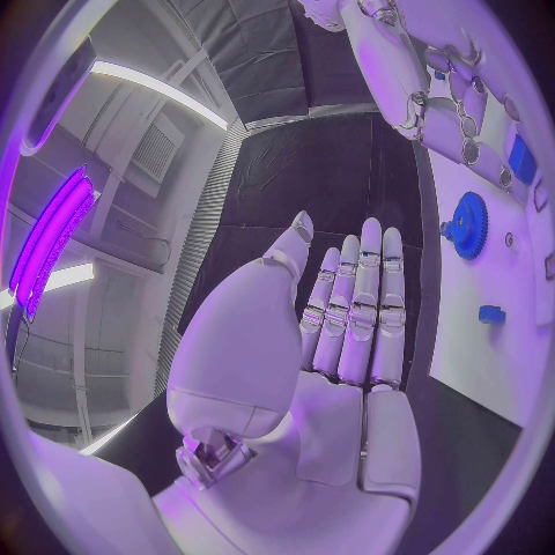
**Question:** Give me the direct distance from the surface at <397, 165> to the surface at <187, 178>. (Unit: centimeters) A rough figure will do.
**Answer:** About 208 cm.

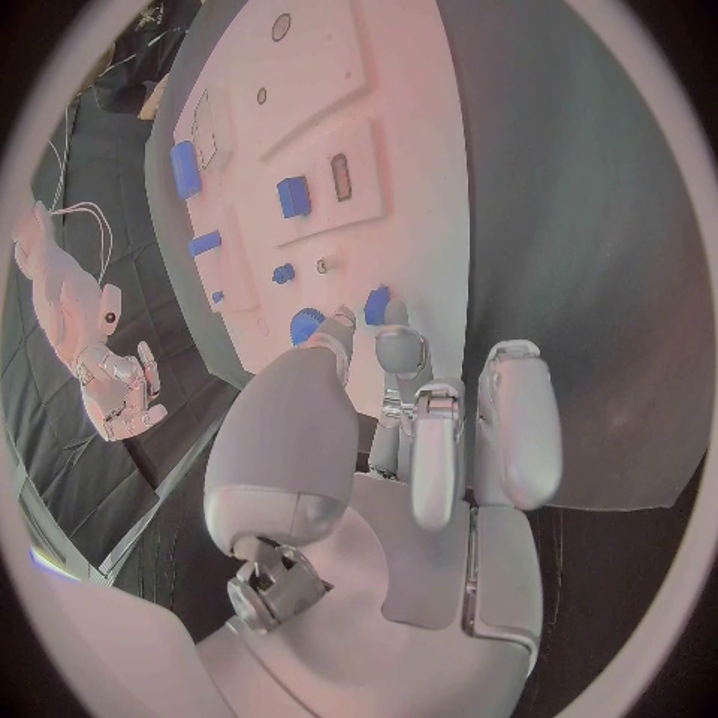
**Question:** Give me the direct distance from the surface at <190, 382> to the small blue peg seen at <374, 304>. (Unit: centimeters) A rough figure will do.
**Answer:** About 137 cm.

